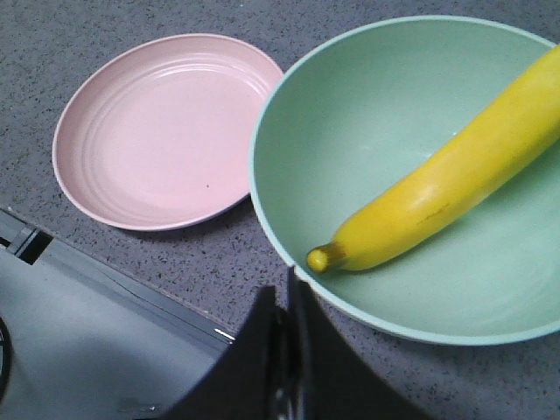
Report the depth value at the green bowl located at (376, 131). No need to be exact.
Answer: 0.31 m
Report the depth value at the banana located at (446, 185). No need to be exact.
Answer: 0.25 m
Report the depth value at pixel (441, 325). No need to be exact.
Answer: 0.23 m
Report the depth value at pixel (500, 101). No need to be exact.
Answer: 0.24 m
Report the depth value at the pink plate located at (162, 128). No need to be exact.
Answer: 0.38 m
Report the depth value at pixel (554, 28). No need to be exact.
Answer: 0.38 m
